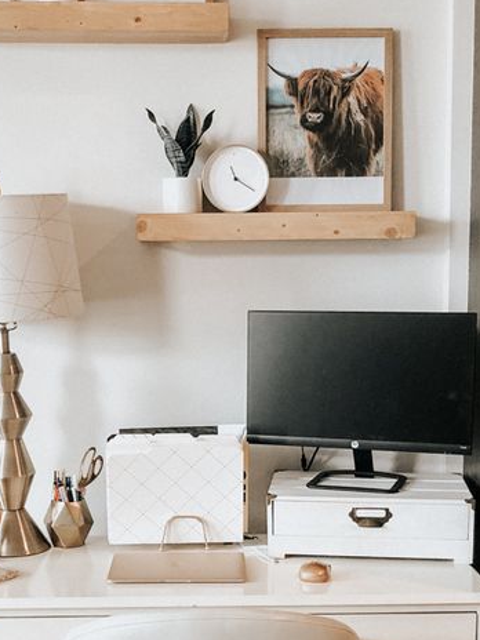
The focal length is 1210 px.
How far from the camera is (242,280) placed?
279 cm

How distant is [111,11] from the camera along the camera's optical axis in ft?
8.59

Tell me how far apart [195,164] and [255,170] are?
0.46 feet

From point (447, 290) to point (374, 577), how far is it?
77cm

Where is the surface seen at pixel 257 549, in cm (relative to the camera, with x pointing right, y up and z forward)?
(4, -48, 252)

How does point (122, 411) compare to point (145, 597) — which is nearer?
point (145, 597)

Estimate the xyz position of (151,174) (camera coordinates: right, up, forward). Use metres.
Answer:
(-0.20, 0.32, 2.76)

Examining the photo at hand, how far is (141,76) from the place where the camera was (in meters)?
2.74

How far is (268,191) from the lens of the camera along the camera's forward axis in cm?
275

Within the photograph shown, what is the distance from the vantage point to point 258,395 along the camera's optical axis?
8.67 ft

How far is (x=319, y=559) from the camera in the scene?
2.46 meters

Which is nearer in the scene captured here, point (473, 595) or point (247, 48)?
point (473, 595)

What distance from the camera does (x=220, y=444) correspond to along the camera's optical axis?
99.0 inches

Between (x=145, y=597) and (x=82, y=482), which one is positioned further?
(x=82, y=482)

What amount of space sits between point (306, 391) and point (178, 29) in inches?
32.0

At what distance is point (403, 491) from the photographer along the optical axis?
98.2 inches

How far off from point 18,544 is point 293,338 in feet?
2.40

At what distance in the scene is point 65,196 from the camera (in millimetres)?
2537

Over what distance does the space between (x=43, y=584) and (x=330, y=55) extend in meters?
1.32

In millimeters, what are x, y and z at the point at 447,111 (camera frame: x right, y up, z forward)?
(462, 462, 2784)

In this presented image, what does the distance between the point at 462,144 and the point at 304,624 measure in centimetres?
135
